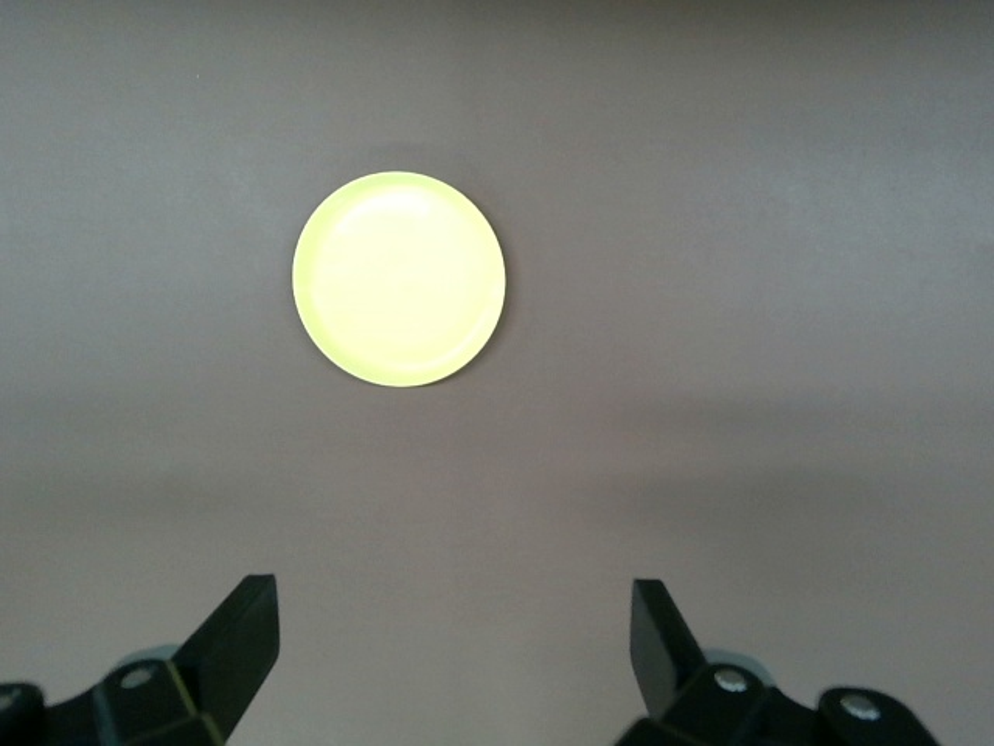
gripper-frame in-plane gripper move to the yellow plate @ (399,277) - 75 millimeters to the left, 103 millimeters up
